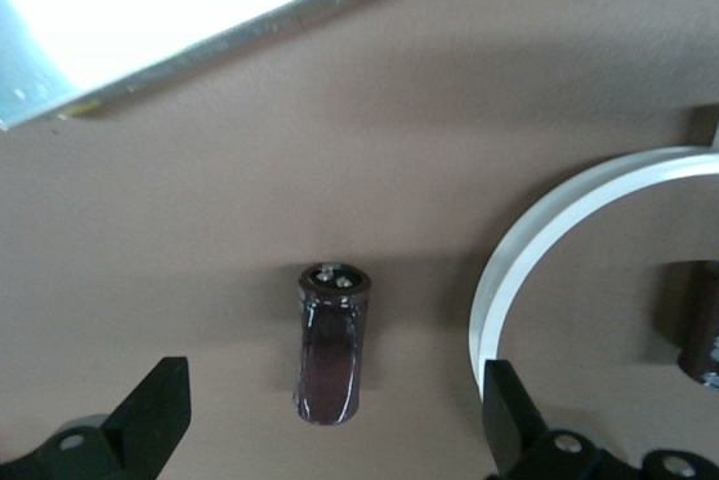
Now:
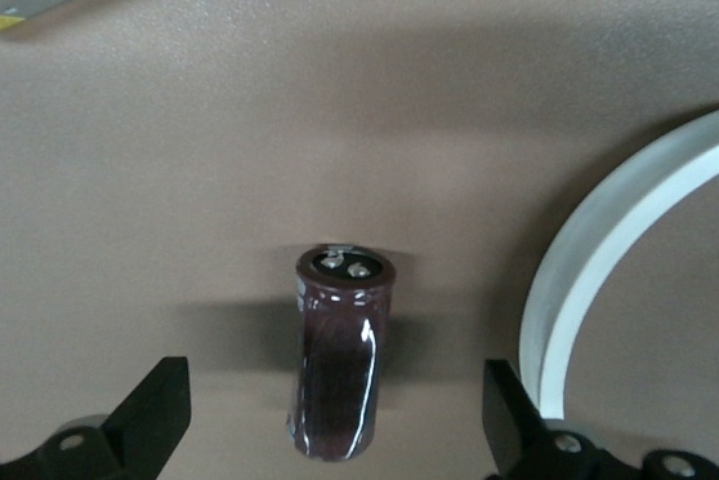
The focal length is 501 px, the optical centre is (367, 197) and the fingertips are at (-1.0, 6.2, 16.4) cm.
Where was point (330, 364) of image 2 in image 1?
[323, 351]
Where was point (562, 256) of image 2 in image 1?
[497, 262]
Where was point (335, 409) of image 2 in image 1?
[328, 385]
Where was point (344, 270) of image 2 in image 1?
[333, 282]
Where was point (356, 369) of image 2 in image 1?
[342, 355]
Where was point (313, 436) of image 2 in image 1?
[312, 405]
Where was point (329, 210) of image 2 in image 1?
[323, 237]
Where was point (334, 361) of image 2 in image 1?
[326, 350]
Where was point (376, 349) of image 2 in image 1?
[357, 339]
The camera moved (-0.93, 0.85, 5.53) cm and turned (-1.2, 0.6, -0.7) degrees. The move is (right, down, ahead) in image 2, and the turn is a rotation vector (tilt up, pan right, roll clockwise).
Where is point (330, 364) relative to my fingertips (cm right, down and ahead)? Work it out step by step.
Same point in image 1: (323, 351)
Lens distortion: small
With the camera's turn undone = (323, 351) rotated by (1.2, -0.6, 0.7) degrees = (316, 339)
Disparity in y = 339 - 364 = -25 px
Pixels from centre = 339 - 197 = 142 px
Depth = (focal length * move down - pixels from centre * move ahead) / disparity = (501 * 0.85 - 142 * 5.53) / (-25) = (425.85 - 785.26) / (-25) = -359.41 / (-25) = 14.4 cm
Right of the camera = (x - centre x) * depth / focal length = (330 - 367) * 14.4 / 501 = -1.1 cm
Down from the camera = (y - centre y) * depth / focal length = (364 - 197) * 14.4 / 501 = 4.8 cm
Offset = (right, down, depth) - fingertips = (-1.1, 4.8, 14.4) - (-1.0, 6.2, 16.4) = (-0.1, -1.4, -2.0) cm
If I closed now, would that point be between the fingertips? maybe
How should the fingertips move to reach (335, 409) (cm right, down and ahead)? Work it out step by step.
Same point in image 1: (328, 385)
Lens distortion: small
With the camera's turn undone = (328, 385) rotated by (1.2, -0.6, 0.7) degrees = (321, 373)
Disparity in y = 373 - 409 = -36 px
Pixels from centre = 373 - 197 = 176 px
Depth = (focal length * move down - pixels from centre * move ahead) / disparity = (501 * 0.85 - 176 * 5.53) / (-36) = (425.85 - 973.28) / (-36) = -547.43 / (-36) = 15.2 cm
Right of the camera = (x - centre x) * depth / focal length = (335 - 367) * 15.2 / 501 = -1.0 cm
Down from the camera = (y - centre y) * depth / focal length = (409 - 197) * 15.2 / 501 = 6.4 cm
Offset = (right, down, depth) - fingertips = (-1.0, 6.4, 15.2) - (-1.0, 6.2, 16.4) = (0.0, 0.2, -1.2) cm
If I closed now, would that point be between the fingertips? yes
